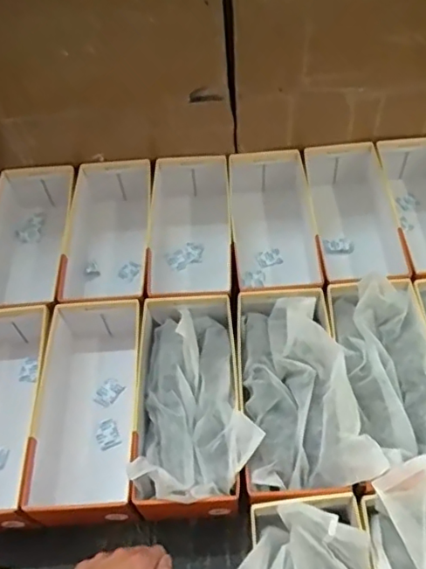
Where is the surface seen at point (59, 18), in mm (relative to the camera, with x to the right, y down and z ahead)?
(-202, -350, 743)

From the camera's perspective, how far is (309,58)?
817mm

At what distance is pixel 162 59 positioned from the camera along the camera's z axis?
0.854 m

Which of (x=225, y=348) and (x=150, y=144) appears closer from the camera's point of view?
(x=225, y=348)

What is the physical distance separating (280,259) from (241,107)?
0.253m

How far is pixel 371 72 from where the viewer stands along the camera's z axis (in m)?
0.850

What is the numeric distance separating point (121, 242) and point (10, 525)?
458 millimetres

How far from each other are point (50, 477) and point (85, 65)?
0.596 m

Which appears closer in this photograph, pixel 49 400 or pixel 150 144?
pixel 49 400

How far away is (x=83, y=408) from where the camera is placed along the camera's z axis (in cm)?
81.2

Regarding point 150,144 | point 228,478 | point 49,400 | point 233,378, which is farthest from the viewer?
point 150,144

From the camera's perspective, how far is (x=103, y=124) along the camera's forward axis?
0.988 metres

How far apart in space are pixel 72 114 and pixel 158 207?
0.213 meters

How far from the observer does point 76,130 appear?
980 mm

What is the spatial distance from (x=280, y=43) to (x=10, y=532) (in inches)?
29.20

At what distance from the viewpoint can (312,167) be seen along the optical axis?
1.004 meters

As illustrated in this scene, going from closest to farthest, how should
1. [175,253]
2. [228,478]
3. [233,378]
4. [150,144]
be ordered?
[228,478] < [233,378] < [175,253] < [150,144]

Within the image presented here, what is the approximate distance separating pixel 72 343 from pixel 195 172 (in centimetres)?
35.9

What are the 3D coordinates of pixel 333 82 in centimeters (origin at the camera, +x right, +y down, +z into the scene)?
(18.8, -31.3, 85.8)

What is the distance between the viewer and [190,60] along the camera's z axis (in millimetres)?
866

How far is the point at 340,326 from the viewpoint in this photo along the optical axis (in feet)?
2.529

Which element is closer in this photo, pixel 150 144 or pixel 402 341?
pixel 402 341

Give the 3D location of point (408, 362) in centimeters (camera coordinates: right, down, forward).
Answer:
(25.4, 10.1, 72.0)
